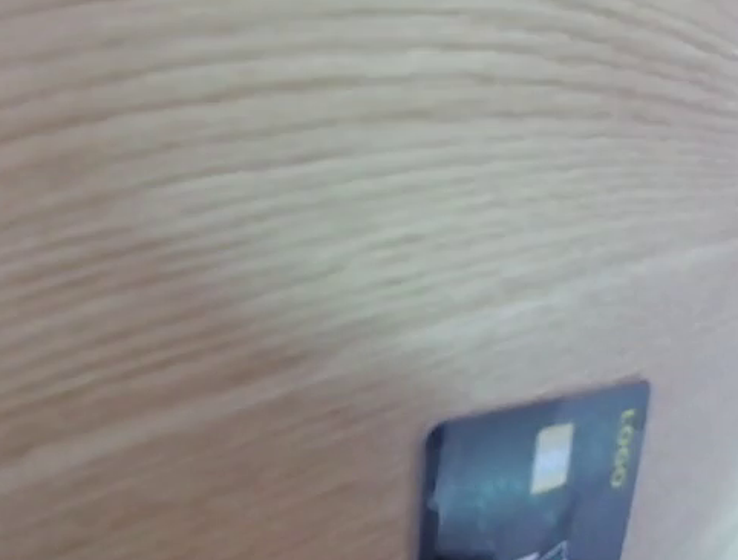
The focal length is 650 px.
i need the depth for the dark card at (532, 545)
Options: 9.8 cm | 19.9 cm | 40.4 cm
9.8 cm

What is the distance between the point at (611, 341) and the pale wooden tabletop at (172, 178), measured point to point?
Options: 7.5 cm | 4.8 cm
7.5 cm

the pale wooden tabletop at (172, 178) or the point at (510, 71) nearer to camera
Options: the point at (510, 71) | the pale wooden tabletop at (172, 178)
the pale wooden tabletop at (172, 178)

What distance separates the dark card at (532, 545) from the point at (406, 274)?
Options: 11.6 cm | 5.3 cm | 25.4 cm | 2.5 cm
5.3 cm

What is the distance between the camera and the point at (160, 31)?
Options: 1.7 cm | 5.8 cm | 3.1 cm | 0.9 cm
5.8 cm

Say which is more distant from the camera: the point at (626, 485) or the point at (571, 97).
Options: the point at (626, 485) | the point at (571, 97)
the point at (626, 485)

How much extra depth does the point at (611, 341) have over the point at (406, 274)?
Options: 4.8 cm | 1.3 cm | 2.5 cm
2.5 cm

